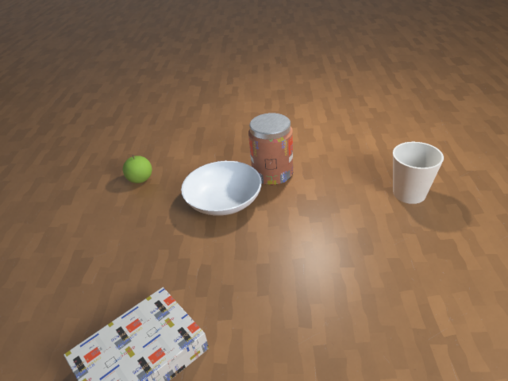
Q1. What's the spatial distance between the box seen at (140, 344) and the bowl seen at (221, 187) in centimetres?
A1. 38 cm

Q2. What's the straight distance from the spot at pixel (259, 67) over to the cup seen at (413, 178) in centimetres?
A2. 78 cm

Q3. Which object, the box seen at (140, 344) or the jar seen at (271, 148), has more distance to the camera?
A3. The jar

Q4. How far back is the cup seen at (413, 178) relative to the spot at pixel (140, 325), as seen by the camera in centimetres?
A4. 16 cm

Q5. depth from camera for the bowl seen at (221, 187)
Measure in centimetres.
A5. 84 cm

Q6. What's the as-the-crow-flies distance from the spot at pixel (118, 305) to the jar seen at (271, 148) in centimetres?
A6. 39 cm

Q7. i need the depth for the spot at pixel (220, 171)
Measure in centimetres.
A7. 86 cm

